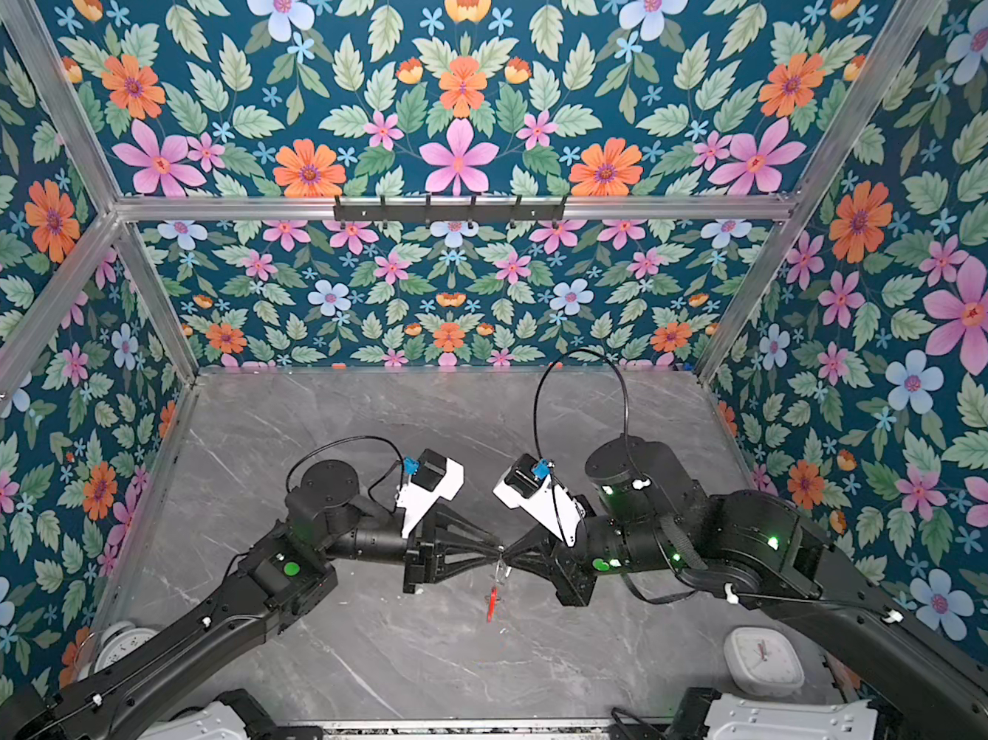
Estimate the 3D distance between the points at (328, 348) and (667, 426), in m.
0.75
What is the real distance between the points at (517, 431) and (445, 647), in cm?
45.7
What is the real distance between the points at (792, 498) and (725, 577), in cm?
74.3
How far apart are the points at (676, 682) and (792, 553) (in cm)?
52.5
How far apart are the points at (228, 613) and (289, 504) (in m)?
0.11
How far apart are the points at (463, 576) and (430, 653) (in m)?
0.33
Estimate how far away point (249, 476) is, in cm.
105.8
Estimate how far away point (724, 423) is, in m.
1.19
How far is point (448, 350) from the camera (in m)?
1.24
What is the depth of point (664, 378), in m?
1.23
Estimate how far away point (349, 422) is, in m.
1.15
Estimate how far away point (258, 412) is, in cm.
116.3
